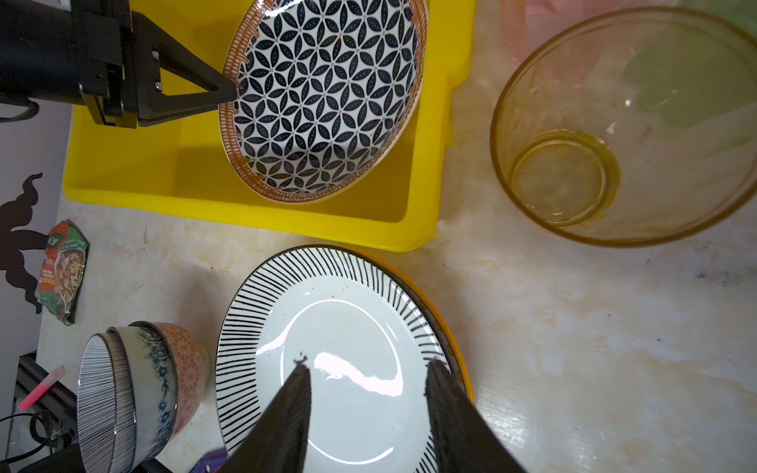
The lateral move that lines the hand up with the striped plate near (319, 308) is 4.1 centimeters left.
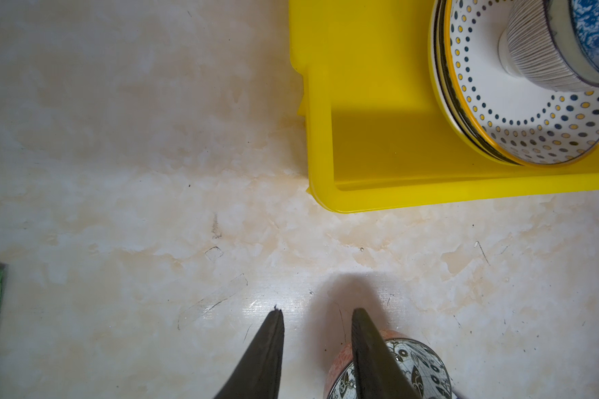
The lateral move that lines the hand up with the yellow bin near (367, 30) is 5.3 centimeters right.
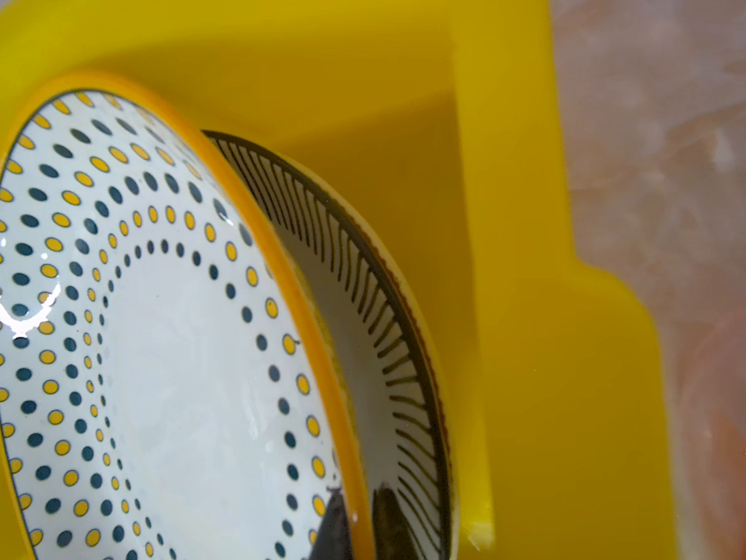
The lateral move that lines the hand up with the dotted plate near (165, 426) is 7.5 centimeters left.
